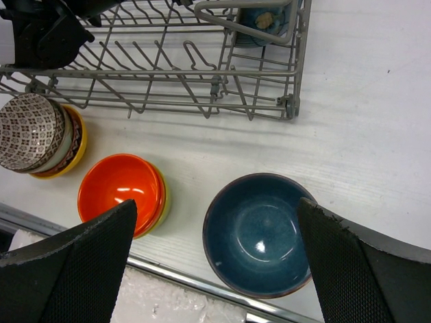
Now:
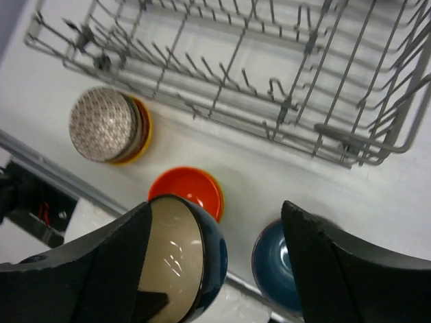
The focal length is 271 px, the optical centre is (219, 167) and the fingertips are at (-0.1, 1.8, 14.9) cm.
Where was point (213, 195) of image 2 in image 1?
[152, 182]
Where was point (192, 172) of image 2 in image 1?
[125, 160]
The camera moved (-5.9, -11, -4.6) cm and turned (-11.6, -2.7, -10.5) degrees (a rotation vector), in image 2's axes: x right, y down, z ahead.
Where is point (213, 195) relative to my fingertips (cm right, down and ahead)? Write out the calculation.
Same point in image 1: (152, 182)
Lens distortion: small
With the camera's turn undone = (152, 182) rotated by (11.6, 2.7, 10.5) degrees = (168, 116)
Parallax in y = 116 - 195 = -79 px
Pixels from centre = 116 - 167 = -51 px
Depth = (focal length * move down - pixels from centre * move ahead) / parallax = (271 * (-11) - (-51) * (-4.6)) / (-79) = (-2981 - 234.6) / (-79) = -3215.6 / (-79) = 40.7 cm
Right of the camera = (x - centre x) * depth / focal length = (213 - 219) * 40.7 / 271 = -0.9 cm
Down from the camera = (y - centre y) * depth / focal length = (195 - 167) * 40.7 / 271 = 4.2 cm
Offset = (right, down, depth) - fingertips = (-0.9, 4.2, 40.7) - (-0.1, 1.8, 14.9) = (-0.8, 2.4, 25.8) cm
Is that point where the fingertips would close? no
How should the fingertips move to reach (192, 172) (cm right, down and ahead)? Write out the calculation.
Same point in image 1: (125, 160)
Lens distortion: small
With the camera's turn undone = (125, 160) rotated by (11.6, 2.7, 10.5) degrees = (144, 88)
Parallax in y = 88 - 172 = -84 px
Pixels from centre = 88 - 167 = -79 px
Depth = (focal length * move down - pixels from centre * move ahead) / parallax = (271 * (-11) - (-79) * (-4.6)) / (-84) = (-2981 - 363.4) / (-84) = -3344.4 / (-84) = 39.8 cm
Right of the camera = (x - centre x) * depth / focal length = (192 - 219) * 39.8 / 271 = -4.0 cm
Down from the camera = (y - centre y) * depth / focal length = (172 - 167) * 39.8 / 271 = 0.7 cm
Offset = (right, down, depth) - fingertips = (-4.0, 0.7, 39.8) - (-0.1, 1.8, 14.9) = (-3.9, -1.1, 24.9) cm
Is that point where the fingertips would close? no
